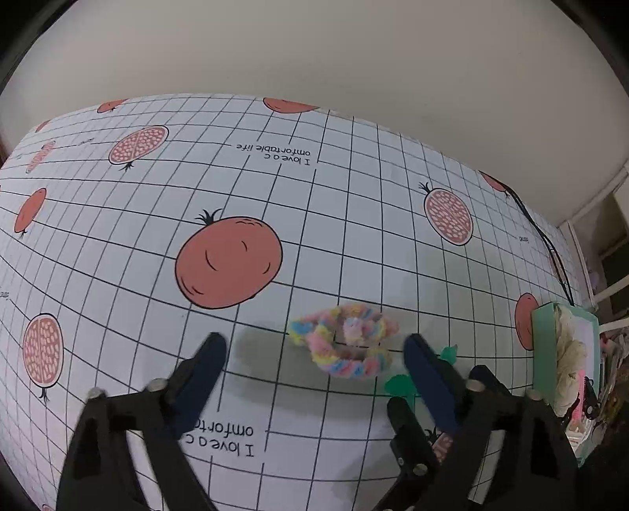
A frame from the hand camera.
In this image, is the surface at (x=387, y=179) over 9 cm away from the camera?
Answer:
Yes.
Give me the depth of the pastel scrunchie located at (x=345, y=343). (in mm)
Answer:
Looks like 117 mm.
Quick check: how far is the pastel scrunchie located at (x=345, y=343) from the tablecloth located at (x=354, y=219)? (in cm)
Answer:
Around 7.8 cm.
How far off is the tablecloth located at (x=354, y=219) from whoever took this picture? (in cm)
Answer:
I'd say 15.2 cm.
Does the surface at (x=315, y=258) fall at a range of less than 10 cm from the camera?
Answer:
No.
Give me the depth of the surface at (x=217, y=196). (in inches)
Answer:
Roughly 5.6 in.
